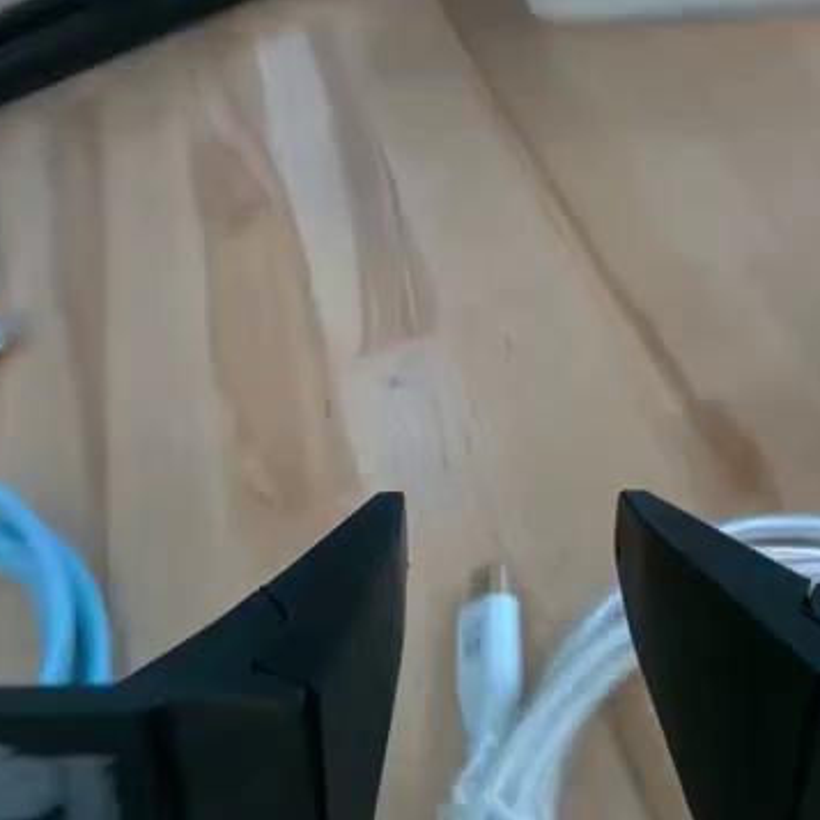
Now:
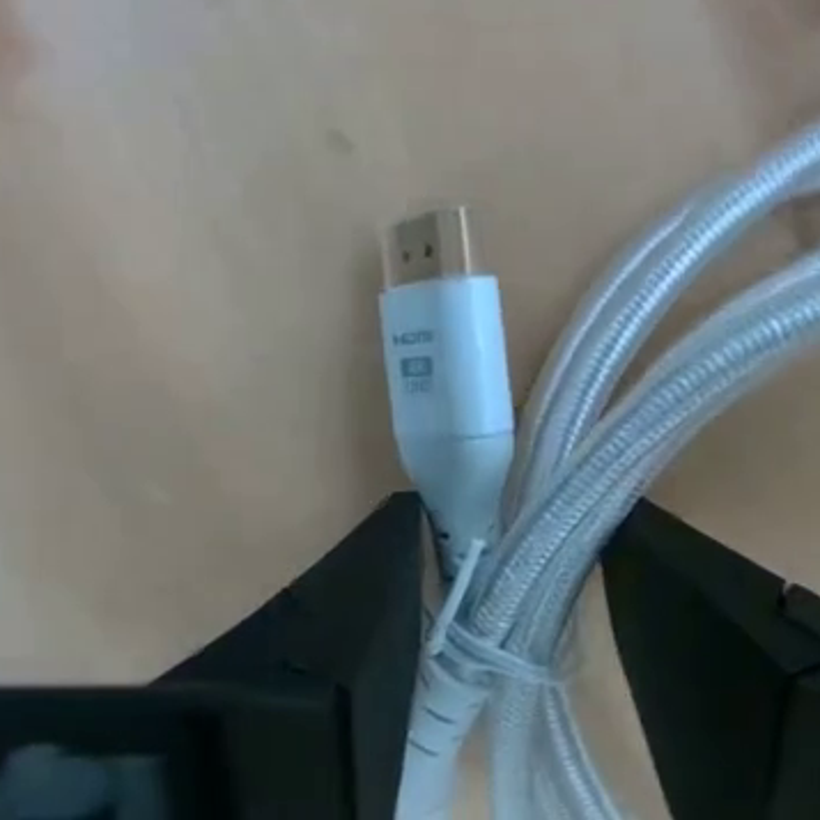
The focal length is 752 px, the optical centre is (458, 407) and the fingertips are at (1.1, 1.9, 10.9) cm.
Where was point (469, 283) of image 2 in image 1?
[502, 600]
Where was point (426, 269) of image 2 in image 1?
[483, 593]
